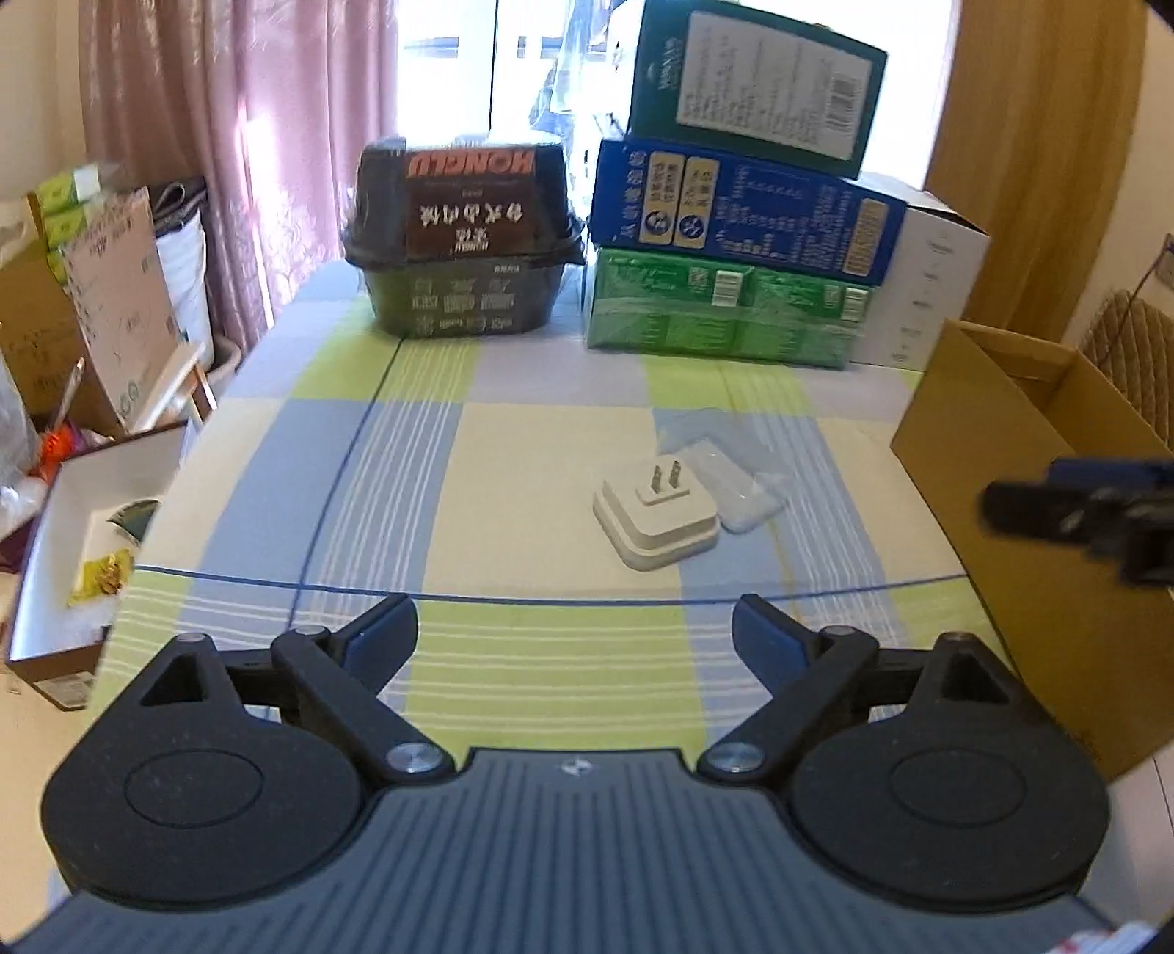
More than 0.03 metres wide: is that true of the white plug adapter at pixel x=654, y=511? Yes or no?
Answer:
yes
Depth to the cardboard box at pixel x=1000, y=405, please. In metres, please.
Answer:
0.274 metres
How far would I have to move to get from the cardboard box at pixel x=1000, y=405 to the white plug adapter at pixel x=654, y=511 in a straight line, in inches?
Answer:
9.5 inches
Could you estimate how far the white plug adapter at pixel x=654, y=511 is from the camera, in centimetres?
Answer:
29.7 centimetres
